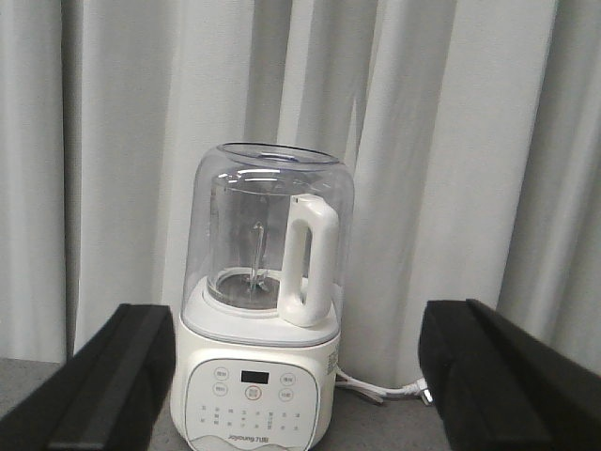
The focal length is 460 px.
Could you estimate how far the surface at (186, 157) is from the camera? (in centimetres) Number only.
64.5

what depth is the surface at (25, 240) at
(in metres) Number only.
0.659

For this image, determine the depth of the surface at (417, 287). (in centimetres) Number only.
71.5

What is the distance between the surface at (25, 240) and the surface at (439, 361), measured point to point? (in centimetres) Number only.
69.8

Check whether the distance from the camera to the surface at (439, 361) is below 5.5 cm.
no

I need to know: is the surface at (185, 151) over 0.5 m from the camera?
yes

